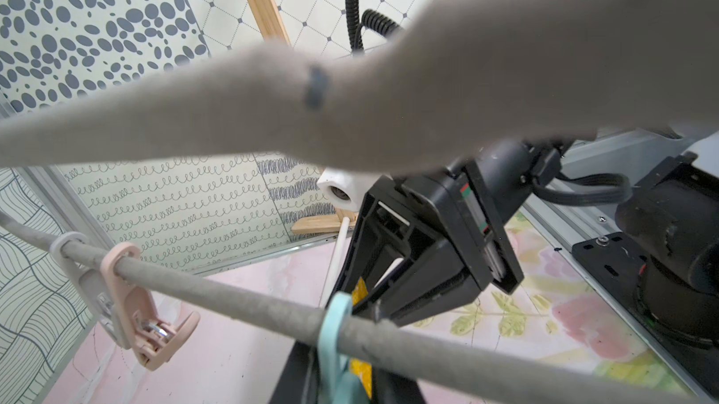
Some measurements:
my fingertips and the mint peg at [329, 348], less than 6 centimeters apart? yes
